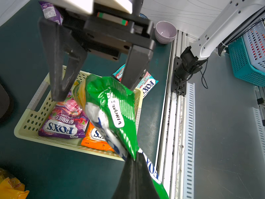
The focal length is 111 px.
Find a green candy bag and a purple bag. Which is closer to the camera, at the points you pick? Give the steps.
Green candy bag: at (113, 106), depth ≈ 8.9 cm
Purple bag: at (62, 120), depth ≈ 32.7 cm
Depths: 8.9 < 32.7
Answer: green candy bag
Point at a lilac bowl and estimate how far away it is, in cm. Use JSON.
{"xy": [165, 32], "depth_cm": 58.6}
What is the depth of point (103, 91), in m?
0.092
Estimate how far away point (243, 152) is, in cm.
46.6
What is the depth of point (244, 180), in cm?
42.3
